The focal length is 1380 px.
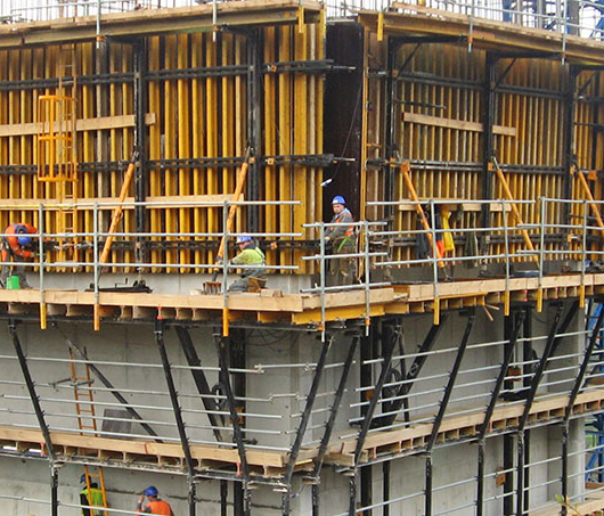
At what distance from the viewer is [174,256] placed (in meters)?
22.4

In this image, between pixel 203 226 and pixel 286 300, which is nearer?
pixel 286 300

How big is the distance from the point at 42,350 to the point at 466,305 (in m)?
7.22

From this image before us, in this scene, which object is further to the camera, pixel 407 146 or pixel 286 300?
pixel 407 146

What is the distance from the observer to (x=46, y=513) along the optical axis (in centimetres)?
2370

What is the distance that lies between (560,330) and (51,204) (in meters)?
10.0

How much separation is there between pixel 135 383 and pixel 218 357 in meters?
1.97

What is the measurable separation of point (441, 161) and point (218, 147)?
173 inches

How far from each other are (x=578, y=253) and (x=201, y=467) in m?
8.98

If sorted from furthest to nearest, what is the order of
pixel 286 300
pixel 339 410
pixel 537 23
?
pixel 537 23, pixel 339 410, pixel 286 300

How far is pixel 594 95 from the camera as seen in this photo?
28.7 m

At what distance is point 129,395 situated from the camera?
22645 mm

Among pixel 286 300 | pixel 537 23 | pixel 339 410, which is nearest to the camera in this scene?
pixel 286 300

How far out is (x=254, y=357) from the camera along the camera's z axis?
21329mm

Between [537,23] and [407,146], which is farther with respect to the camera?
[537,23]

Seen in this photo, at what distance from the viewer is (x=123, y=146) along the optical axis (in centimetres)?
2271

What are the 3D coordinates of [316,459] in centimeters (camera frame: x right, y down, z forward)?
(21, 300, 2053)

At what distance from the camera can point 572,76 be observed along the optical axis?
2768cm

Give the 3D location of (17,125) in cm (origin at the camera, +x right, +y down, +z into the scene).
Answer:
(-490, -228, 2368)

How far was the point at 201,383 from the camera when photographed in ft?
70.6

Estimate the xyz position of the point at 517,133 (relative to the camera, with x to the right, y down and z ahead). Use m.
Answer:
(4.06, -2.34, 26.35)

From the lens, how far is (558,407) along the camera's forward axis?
2676 centimetres

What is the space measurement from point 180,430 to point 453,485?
624 cm
